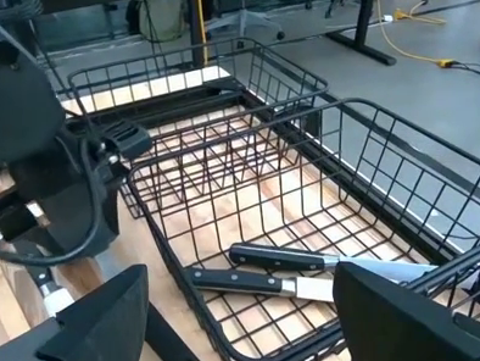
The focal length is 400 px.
**If the image were rotated 180 degrees, which side would the blade at <314, 288> be on, left or right?**
left

**If the photo were rotated 180 degrees, which side of the blade at <314, 288> would the black-handled steel knife at <230, 281> be on, left or right?**
right

